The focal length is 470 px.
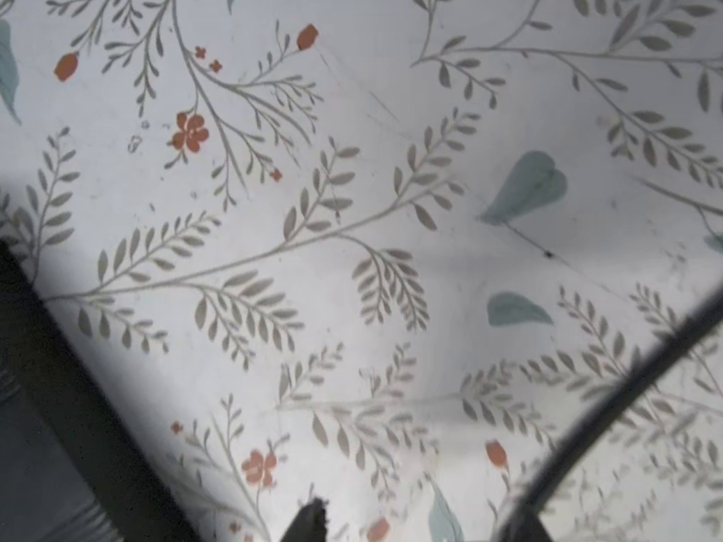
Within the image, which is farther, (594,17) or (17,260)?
(17,260)

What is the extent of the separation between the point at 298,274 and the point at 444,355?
58 millimetres

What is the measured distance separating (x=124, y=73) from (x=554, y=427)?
189 millimetres

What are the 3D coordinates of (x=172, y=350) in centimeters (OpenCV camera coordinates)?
(-6.6, 2.7, 17.9)

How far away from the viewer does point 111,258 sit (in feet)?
0.589

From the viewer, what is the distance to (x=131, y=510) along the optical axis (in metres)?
0.165

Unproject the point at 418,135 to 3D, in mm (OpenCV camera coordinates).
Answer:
(20, -44, 159)

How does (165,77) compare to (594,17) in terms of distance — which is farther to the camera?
(165,77)

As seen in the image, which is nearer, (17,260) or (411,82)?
(411,82)

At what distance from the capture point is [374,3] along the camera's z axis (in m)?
0.159

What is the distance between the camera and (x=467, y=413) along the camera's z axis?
6.45 inches

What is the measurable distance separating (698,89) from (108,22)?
202 millimetres

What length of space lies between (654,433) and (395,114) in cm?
13.8

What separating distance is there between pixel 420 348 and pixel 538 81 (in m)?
0.095

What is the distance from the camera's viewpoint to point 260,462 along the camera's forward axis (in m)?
0.177

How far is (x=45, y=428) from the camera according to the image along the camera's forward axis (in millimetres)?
158

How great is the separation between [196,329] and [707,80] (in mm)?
193

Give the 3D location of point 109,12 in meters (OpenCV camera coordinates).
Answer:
(-0.085, -0.083, 0.173)

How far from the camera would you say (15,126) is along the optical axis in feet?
0.596

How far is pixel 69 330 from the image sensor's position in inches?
7.24

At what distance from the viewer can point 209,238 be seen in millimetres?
174
